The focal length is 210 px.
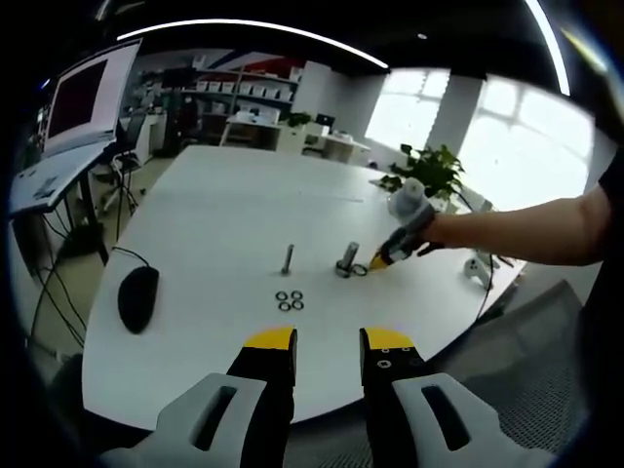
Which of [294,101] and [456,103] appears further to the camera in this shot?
[294,101]

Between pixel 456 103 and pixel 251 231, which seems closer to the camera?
pixel 251 231

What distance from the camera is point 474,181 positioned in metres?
2.08

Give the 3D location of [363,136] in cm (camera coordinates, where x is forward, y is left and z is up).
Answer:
(418.6, -85.9, 228.1)

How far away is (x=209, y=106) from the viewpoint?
12.838 feet

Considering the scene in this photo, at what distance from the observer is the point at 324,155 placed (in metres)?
4.16

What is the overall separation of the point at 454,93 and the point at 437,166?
257.1cm

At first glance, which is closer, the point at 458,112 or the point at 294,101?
the point at 458,112

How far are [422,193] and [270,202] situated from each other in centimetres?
40.6

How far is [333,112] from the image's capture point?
5033 mm

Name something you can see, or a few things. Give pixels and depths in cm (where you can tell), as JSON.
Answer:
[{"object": "black mouse", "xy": [137, 297]}, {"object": "potted plant", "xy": [431, 167], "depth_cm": 91.4}, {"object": "stud", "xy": [348, 258], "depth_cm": 37.8}, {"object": "monitor", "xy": [86, 97]}]

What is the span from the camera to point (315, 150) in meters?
4.43

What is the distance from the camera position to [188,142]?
355.7cm

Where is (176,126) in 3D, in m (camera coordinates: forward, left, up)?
(2.860, 2.941, 2.212)

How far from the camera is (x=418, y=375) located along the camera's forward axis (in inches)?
2.49

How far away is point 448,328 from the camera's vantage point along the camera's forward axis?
336 mm

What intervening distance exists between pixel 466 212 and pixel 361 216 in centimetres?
145.8

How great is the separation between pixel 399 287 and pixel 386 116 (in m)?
4.17
